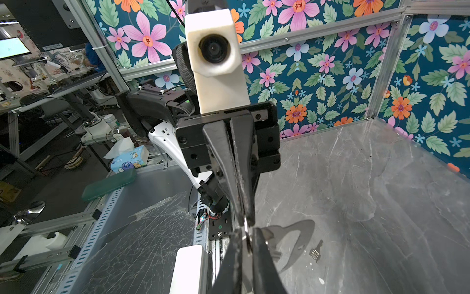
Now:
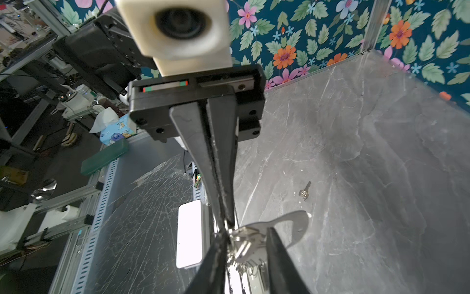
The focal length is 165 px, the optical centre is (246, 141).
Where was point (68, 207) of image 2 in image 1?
[57, 234]
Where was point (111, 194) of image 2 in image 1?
[106, 226]
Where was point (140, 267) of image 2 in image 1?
out of view
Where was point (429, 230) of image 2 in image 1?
out of view
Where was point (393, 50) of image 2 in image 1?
[396, 120]
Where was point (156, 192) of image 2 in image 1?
[154, 230]
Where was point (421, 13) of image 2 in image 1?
[418, 93]
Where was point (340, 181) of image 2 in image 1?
[355, 244]
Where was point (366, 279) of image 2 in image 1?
out of view
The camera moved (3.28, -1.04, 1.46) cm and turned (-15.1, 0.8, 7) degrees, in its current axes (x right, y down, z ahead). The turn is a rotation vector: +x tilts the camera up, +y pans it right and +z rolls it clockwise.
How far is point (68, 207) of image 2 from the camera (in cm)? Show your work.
Match in image 1: (57, 234)
Lens distortion: small, but non-square pixels can throw off triangulation
Estimated depth ~ 60.9 cm
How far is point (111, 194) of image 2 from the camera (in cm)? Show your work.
Match in image 1: (106, 226)
Lens distortion: small, but non-square pixels can throw off triangulation
Estimated depth ~ 61.8 cm
